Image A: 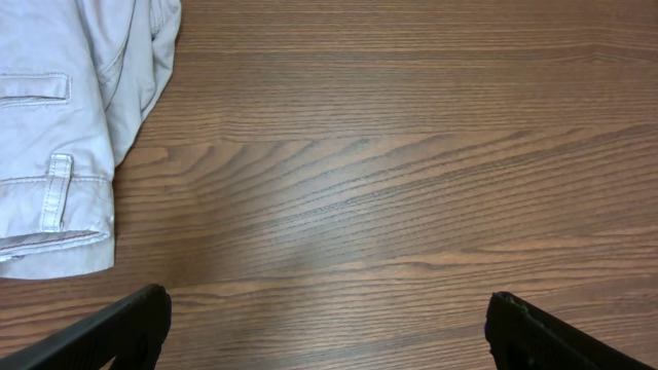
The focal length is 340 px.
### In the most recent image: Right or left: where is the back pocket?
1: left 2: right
1

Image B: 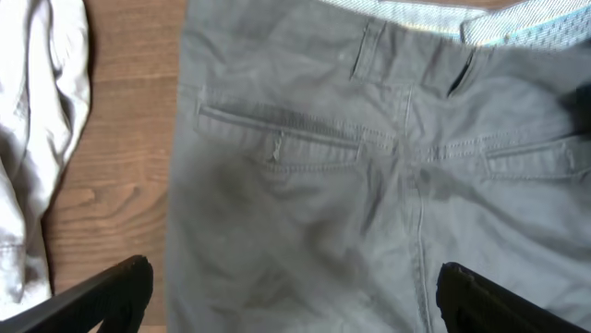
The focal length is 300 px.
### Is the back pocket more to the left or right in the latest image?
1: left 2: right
2

